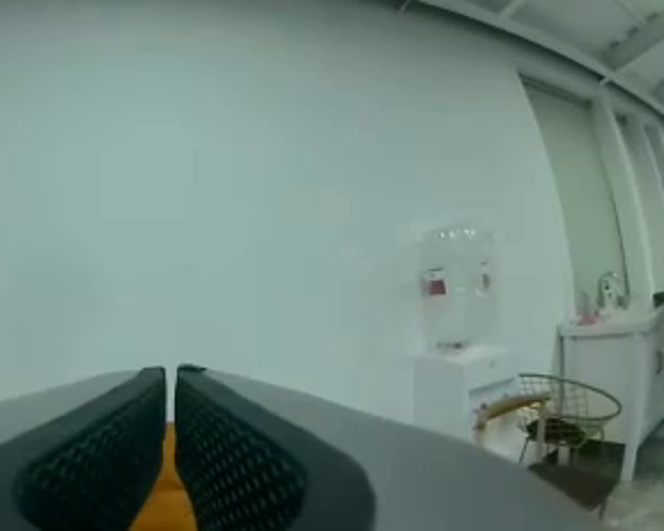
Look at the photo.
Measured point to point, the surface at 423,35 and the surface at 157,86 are 5.6 feet apart.
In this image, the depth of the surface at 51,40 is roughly 3.2 feet.
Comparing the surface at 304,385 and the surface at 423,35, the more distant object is the surface at 423,35.
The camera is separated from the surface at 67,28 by 3.3 feet.
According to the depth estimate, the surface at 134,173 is 3.7 feet from the camera.
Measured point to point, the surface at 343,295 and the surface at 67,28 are 5.7 feet apart.
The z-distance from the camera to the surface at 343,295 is 4.9 feet.
